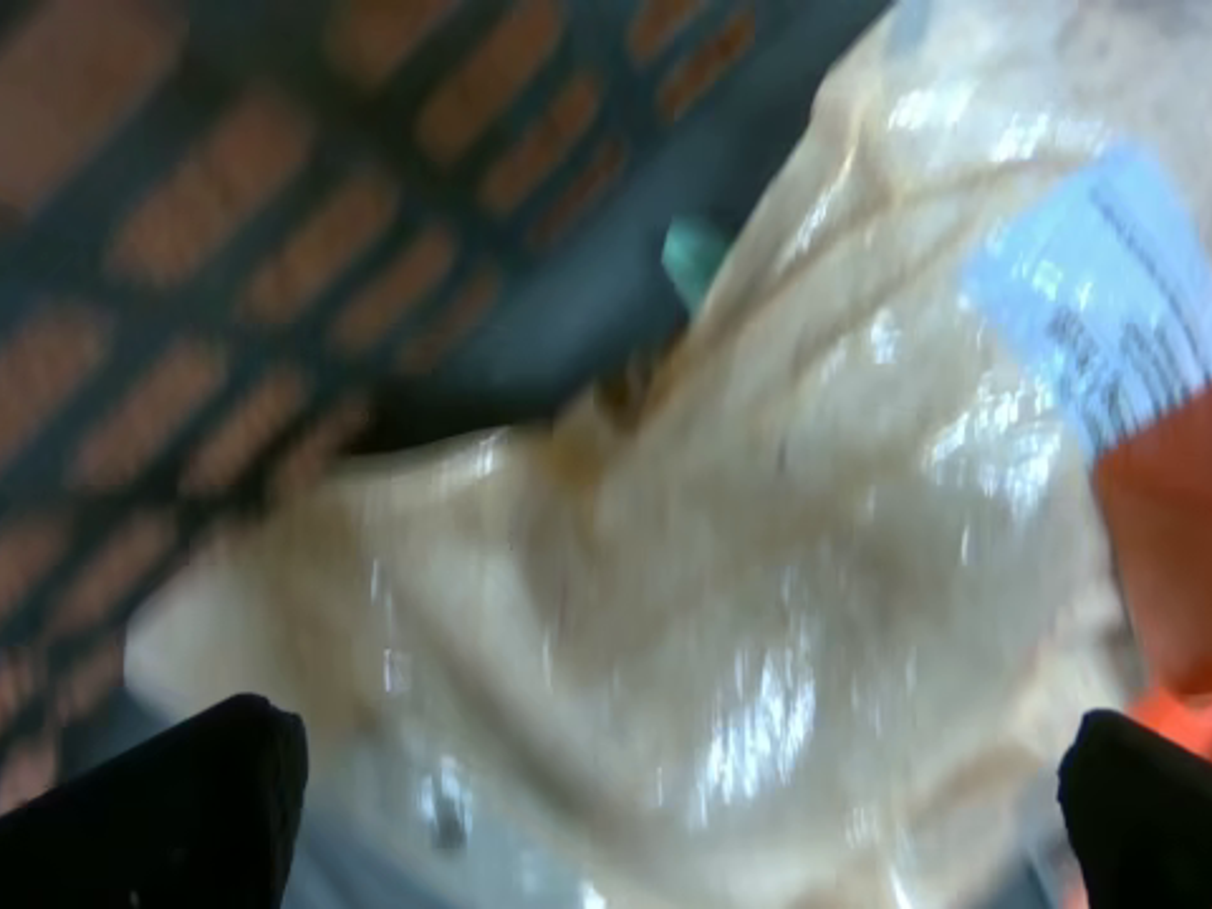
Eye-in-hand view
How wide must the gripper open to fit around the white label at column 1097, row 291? ~3.4 cm.
